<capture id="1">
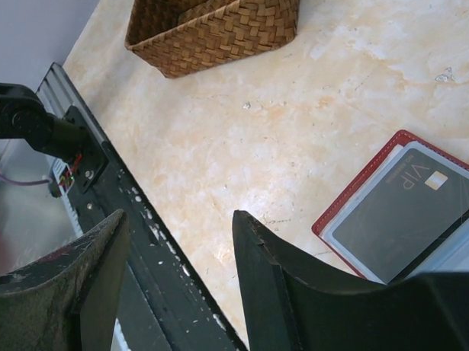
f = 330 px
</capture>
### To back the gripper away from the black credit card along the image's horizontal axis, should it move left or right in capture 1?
Left

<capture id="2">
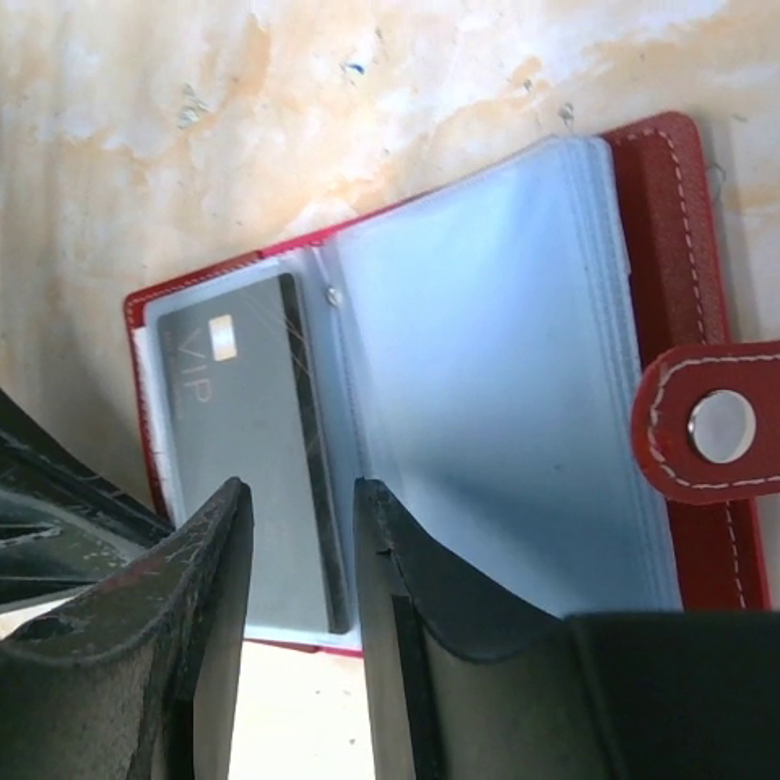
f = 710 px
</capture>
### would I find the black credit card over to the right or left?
Left

